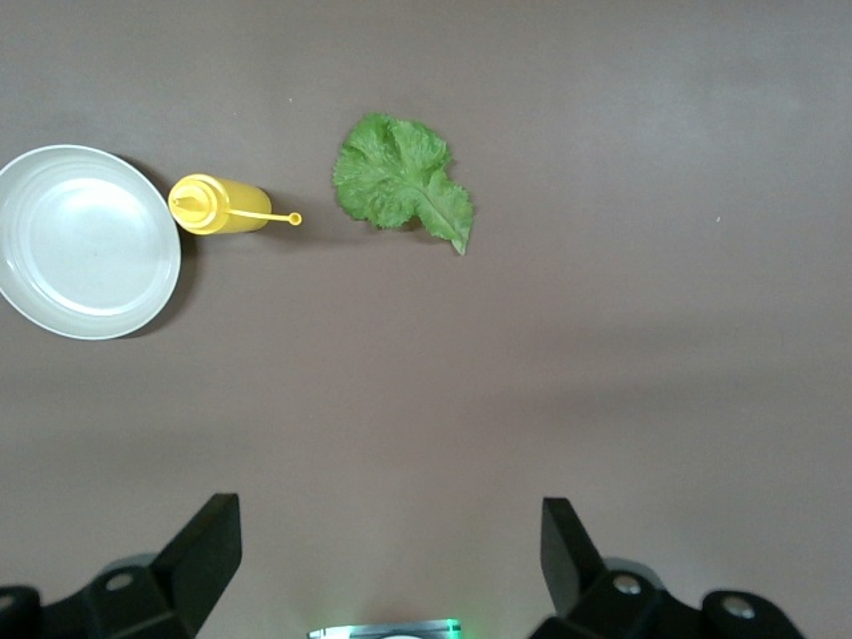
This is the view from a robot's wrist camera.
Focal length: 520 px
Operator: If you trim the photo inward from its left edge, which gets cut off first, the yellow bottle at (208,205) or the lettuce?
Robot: the yellow bottle
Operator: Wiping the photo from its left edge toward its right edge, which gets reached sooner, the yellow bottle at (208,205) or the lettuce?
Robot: the yellow bottle
